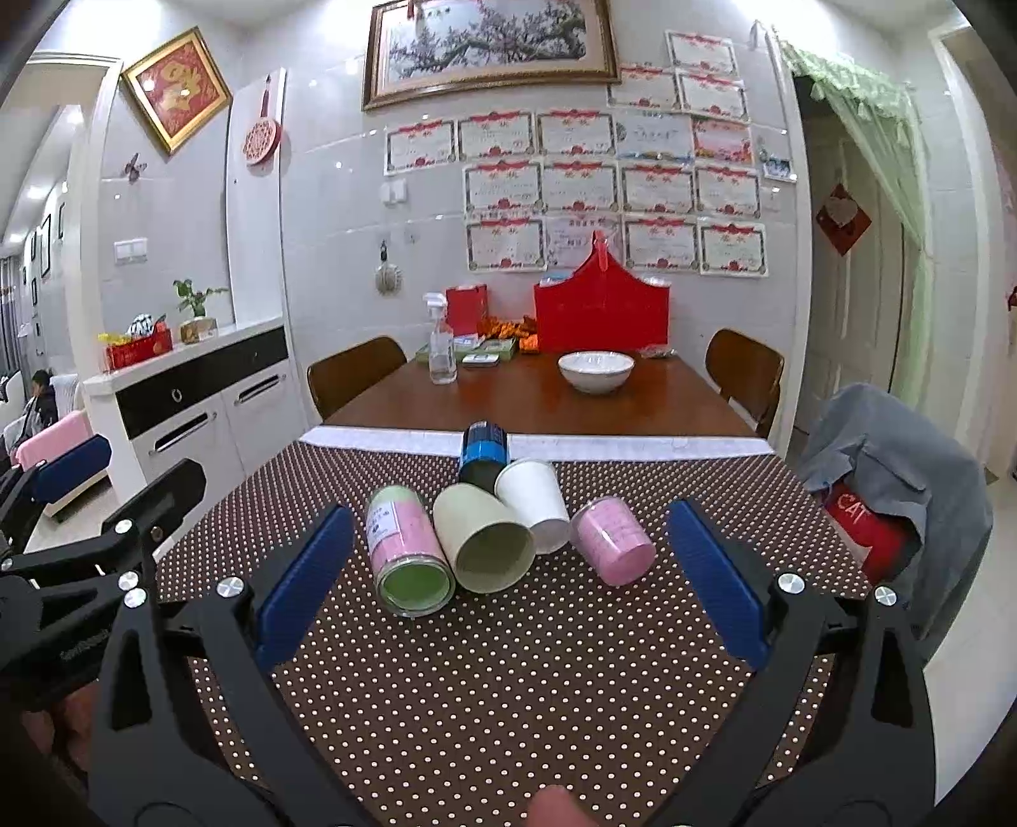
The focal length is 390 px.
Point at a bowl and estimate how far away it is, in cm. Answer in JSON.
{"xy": [605, 377], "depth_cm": 80.2}
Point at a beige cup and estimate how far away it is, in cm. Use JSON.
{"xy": [489, 546], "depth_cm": 36.3}
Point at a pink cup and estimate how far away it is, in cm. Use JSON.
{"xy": [609, 535], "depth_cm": 32.7}
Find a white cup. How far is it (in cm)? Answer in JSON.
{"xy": [527, 483], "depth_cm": 40.7}
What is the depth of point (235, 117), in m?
1.181
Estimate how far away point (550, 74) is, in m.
1.053
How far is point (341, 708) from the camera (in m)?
0.205
